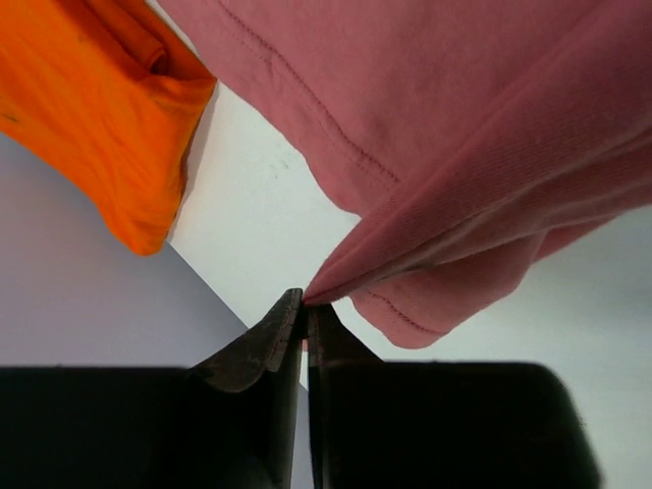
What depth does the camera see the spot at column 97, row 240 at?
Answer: 417 mm.
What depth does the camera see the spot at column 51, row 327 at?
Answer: 383 mm.
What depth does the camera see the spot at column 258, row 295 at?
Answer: 338 mm.
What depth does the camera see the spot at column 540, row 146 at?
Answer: 87 mm.
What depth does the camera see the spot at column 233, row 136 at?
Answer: 211 mm.
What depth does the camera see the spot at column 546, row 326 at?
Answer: 162 mm.
